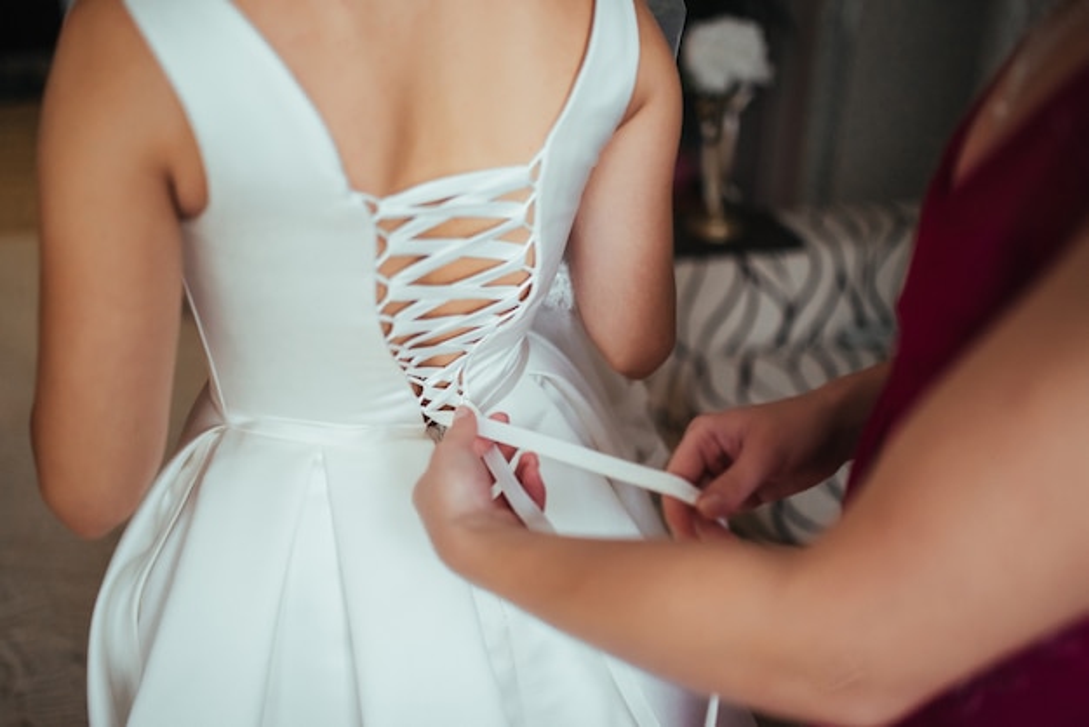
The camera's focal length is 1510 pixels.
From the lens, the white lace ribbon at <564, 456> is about 1.2 m away.
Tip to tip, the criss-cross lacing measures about 0.2 m.
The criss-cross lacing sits 1.3 m from the camera.
